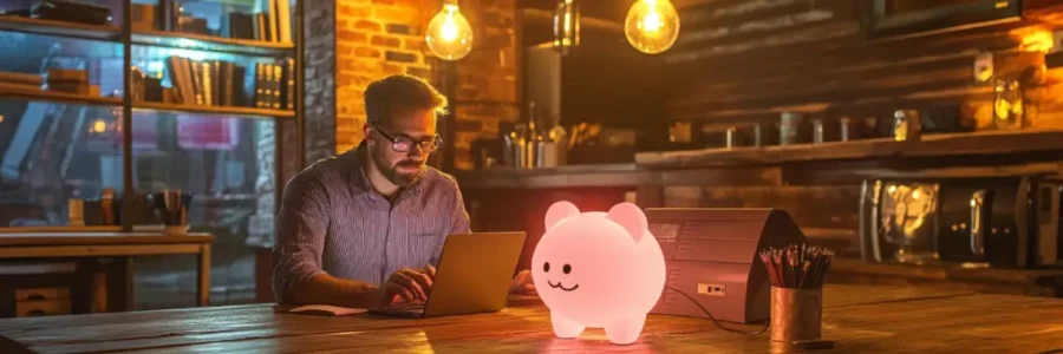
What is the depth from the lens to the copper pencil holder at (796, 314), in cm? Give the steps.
Edge pixels: (794, 288), (794, 342)
True size across the view ≈ 8.2 cm
Size in pixels = 342 − 288 = 54 px
Focal length ≈ 1080 px
Depth = focal length × true size / size in pixels = 1080 × 8.2 / 54 = 164.0 cm
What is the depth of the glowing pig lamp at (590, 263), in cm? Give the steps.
Edge pixels: (620, 203), (620, 344)
True size across the view ≈ 21.2 cm
Size in pixels = 344 − 203 = 141 px
Depth = focal length × true size / size in pixels = 1080 × 21.2 / 141 = 162.4 cm
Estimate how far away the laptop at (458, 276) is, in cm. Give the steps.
Edge pixels: (372, 311), (525, 233)
True size across the view ≈ 32.7 cm
Size in pixels = √((525 − 372)² + (311 − 233)²) = 172 px
Depth = focal length × true size / size in pixels = 1080 × 32.7 / 172 = 205.3 cm
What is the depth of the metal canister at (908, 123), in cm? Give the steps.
Edge pixels: (907, 109), (907, 141)
True size across the view ≈ 13.4 cm
Size in pixels = 141 − 109 = 32 px
Depth = focal length × true size / size in pixels = 1080 × 13.4 / 32 = 452.2 cm
